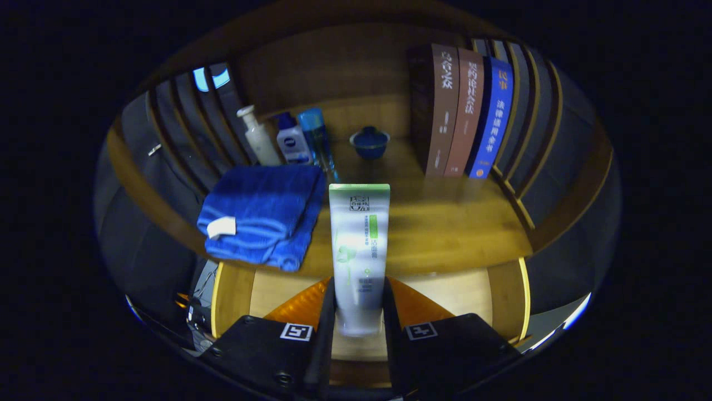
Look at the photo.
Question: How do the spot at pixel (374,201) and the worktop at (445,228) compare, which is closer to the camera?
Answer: spot at pixel (374,201)

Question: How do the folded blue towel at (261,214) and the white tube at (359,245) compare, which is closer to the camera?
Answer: white tube

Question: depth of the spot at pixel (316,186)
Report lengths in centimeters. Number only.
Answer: 27.3

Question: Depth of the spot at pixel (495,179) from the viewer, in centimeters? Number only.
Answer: 24.8

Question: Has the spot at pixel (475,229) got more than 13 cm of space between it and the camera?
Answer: yep

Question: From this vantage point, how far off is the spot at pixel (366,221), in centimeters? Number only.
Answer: 10.6

